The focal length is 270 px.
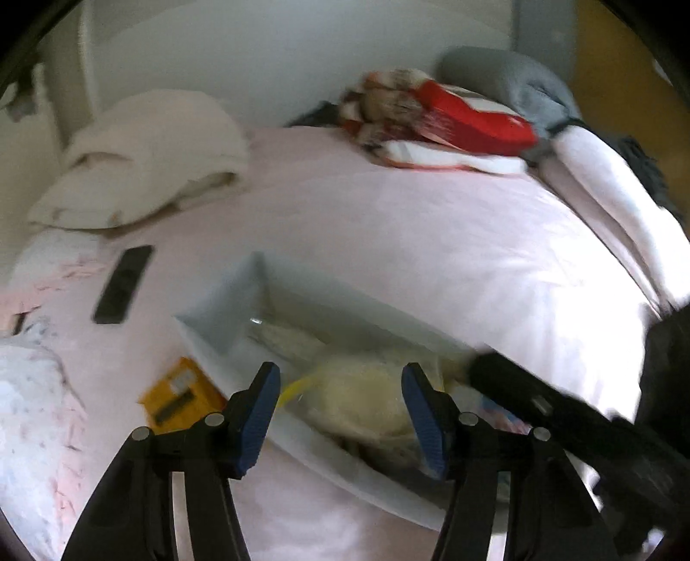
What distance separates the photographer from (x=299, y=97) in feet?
2.585

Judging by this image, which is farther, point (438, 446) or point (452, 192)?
point (452, 192)

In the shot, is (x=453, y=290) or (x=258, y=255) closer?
(x=258, y=255)

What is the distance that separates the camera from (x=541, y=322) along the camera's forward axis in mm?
319

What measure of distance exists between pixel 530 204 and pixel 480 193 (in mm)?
174

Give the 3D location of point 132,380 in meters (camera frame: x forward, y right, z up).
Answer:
(0.249, -0.268, -0.104)

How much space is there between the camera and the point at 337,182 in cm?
53.6

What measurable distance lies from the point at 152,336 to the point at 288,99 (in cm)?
95.1

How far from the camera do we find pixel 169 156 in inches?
16.31

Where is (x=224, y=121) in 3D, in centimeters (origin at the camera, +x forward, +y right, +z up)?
(48.6, -28.2, 42.7)

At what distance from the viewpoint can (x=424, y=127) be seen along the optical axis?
0.456 meters

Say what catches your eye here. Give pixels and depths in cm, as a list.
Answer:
- cream blanket (151, 151): 39.3 cm
- black remote (123, 284): 33.9 cm
- yellow box (181, 395): 21.8 cm
- pink bed (388, 225): 44.1 cm
- white bin (215, 319): 23.1 cm

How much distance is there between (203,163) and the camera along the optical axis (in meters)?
0.443

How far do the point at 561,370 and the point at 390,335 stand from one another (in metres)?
0.284

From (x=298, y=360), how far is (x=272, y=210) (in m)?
0.309

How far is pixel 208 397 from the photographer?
0.734ft

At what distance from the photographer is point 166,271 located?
36.4cm

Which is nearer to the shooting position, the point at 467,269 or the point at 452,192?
the point at 467,269
